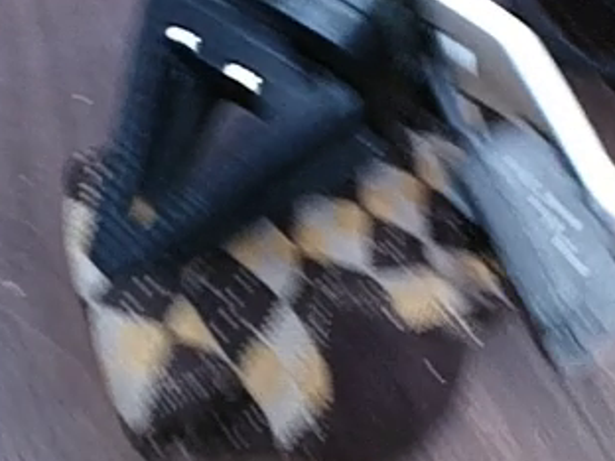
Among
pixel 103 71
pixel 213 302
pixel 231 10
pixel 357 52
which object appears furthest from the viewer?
pixel 103 71

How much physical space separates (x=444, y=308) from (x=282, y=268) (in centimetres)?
5.3

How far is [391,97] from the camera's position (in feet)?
0.525

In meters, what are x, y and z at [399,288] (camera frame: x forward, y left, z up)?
(0.205, -0.028, -0.018)

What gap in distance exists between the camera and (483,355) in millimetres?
216

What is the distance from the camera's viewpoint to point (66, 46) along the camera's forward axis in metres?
0.228

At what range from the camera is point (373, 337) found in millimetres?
194

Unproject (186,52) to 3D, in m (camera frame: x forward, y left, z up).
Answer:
(0.160, 0.030, 0.044)

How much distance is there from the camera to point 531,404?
8.32 inches

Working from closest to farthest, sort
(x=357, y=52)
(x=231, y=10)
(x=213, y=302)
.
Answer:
(x=357, y=52) < (x=231, y=10) < (x=213, y=302)

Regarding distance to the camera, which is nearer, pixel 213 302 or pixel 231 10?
pixel 231 10

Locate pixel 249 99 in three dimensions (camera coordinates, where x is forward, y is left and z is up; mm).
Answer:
(155, 14, 31)

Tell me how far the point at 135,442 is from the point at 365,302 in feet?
0.255

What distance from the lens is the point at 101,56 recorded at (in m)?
0.231

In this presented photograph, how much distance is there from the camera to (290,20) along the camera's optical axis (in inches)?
5.25

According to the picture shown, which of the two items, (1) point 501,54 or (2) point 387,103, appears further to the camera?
(2) point 387,103

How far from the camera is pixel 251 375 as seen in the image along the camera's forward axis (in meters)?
0.171

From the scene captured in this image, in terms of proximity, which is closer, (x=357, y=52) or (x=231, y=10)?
(x=357, y=52)

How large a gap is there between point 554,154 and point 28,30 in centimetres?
19.0

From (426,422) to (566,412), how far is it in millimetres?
57

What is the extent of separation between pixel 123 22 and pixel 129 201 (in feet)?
0.350

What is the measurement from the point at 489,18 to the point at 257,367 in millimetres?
104

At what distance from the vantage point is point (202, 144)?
172 millimetres
